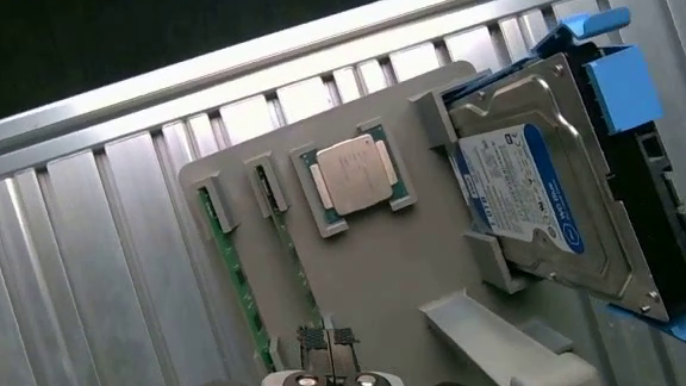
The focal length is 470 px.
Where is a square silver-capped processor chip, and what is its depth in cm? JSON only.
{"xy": [354, 172], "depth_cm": 29.1}
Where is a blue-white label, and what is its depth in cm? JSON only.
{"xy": [504, 168], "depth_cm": 23.2}
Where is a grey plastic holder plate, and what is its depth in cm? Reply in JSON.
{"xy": [395, 261], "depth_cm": 30.4}
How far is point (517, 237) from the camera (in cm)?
24.6
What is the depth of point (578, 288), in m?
0.21
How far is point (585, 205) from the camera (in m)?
0.18
